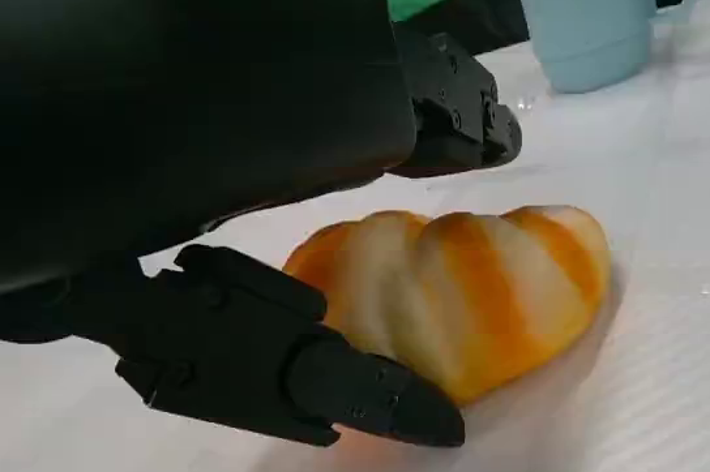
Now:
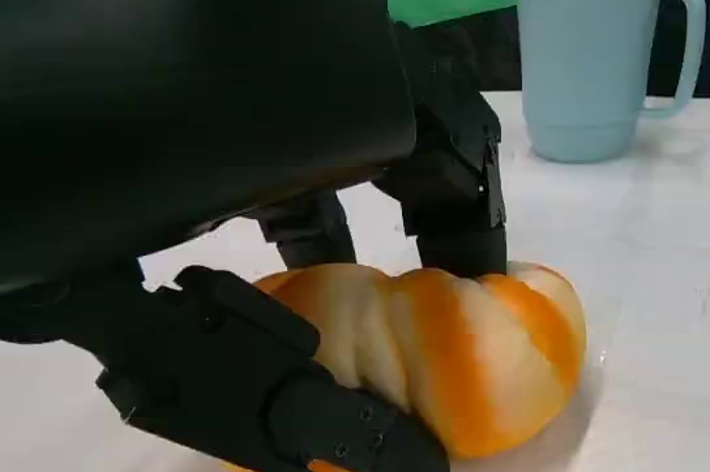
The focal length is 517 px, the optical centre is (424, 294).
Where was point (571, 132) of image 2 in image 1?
[584, 60]
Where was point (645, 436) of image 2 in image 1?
[674, 311]
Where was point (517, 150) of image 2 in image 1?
[537, 92]
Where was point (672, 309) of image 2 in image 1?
[699, 197]
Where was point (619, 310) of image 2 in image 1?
[645, 211]
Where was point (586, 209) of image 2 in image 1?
[609, 129]
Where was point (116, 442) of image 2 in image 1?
hidden
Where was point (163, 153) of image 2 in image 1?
on the gripper
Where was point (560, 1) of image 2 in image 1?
out of view
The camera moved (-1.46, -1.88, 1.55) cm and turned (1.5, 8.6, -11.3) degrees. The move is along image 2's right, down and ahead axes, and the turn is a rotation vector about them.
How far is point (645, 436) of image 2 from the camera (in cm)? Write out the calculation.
Match in image 1: (674, 311)
Lens distortion: small
With the camera's turn undone = (674, 311) rotated by (-1.5, -8.6, 11.3) degrees = (576, 362)
Parallax in y = 362 - 436 = -74 px
Pixels from centre = 362 - 294 = 68 px
Depth = (focal length * move down - pixels from centre * move ahead) / parallax = (517 * (-1.88) - 68 * 1.55) / (-74) = (-971.96 - 105.4) / (-74) = -1077.36 / (-74) = 14.6 cm
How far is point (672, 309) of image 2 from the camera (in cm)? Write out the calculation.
Match in image 1: (699, 197)
Lens distortion: small
With the camera's turn undone = (699, 197) rotated by (-1.5, -8.6, 11.3) degrees = (617, 261)
Parallax in x = 617 - 672 = -55 px
Pixels from centre = 617 - 424 = 193 px
Depth = (focal length * move right - pixels from centre * move ahead) / parallax = (517 * (-1.46) - 193 * 1.55) / (-55) = (-754.82 - 299.15) / (-55) = -1053.97 / (-55) = 19.2 cm
